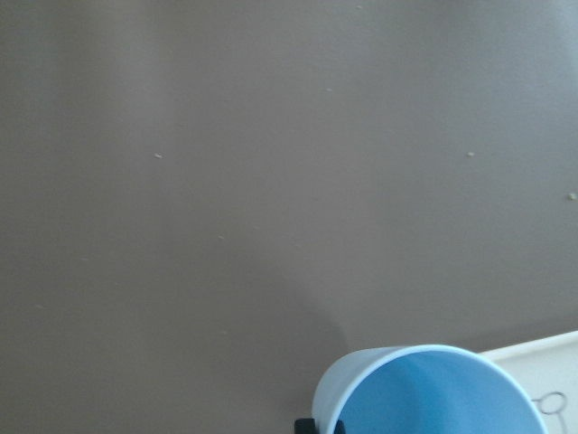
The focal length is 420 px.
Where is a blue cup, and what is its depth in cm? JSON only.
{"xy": [432, 389], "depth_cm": 21.0}
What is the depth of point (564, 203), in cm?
28.6
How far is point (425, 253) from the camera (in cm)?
26.0
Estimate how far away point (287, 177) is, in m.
0.25
